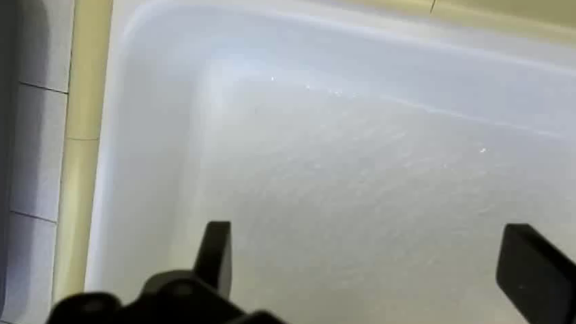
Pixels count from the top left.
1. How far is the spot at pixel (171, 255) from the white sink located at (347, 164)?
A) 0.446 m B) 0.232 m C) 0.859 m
B)
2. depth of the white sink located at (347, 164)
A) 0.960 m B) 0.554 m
B)
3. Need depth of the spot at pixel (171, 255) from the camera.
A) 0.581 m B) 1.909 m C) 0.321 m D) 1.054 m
A)
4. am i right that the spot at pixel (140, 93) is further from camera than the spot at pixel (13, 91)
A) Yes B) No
A)
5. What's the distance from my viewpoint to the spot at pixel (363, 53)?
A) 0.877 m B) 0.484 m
B)
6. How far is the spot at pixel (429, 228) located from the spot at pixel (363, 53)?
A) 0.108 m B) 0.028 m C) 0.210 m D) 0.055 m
C)
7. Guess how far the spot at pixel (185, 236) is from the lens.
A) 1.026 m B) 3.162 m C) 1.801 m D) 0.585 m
D)
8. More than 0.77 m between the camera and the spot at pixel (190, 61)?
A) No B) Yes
A)
